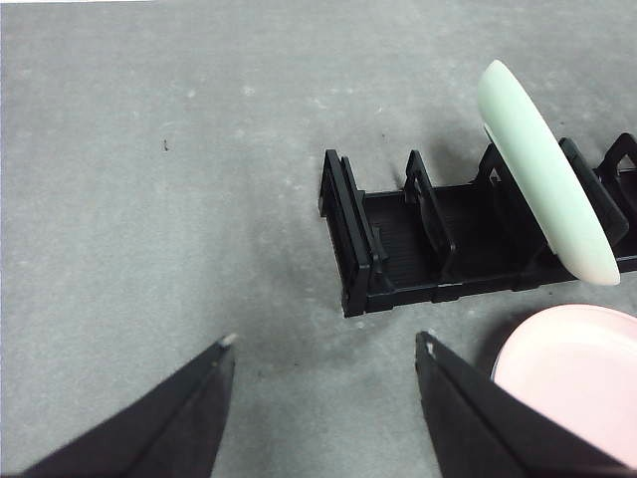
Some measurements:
How long does the green plate at (542, 189) measure from end to end, in inches? Answer in JSON.
=> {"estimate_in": 6.8}
gripper aperture needed for the green plate at (542, 189), in inches? Answer in JSON.
=> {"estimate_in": 1.6}
I'm trying to tell which is farther from the camera, the green plate at (542, 189) or the rack at (428, 240). Answer in JSON.
=> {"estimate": "rack"}
